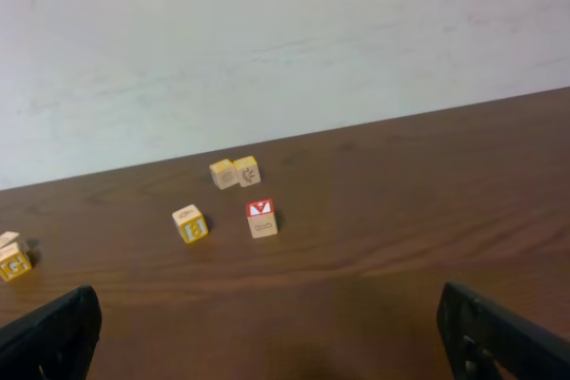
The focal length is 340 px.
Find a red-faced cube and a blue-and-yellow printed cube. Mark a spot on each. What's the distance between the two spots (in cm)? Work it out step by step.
Red-faced cube: pixel (259, 209), depth ≈ 38.0 cm
Blue-and-yellow printed cube: pixel (188, 217), depth ≈ 39.6 cm
Difference across the image ≈ 8.2 cm
Depth difference = 39.6 - 38.0 = 1.6 cm
Distance = sqrt(difference across the image^2 + depth difference^2) = sqrt(8.2^2 + 1.6^2) = 8.4 cm
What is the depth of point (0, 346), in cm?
6.2
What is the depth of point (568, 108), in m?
0.492
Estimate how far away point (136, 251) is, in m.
0.411
